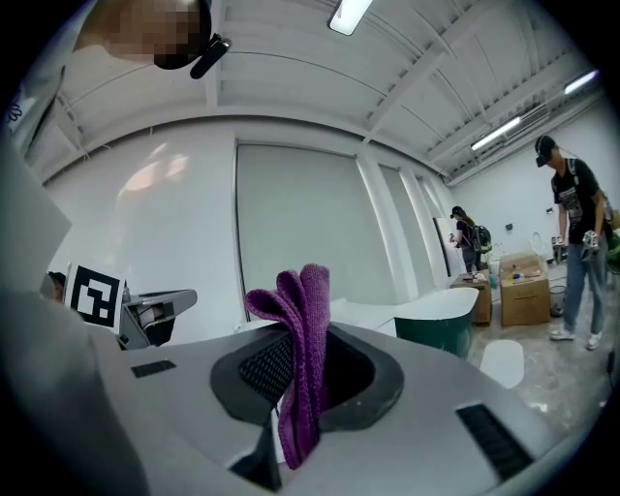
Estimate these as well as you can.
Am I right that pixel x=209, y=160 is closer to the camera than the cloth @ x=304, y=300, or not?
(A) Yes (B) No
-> B
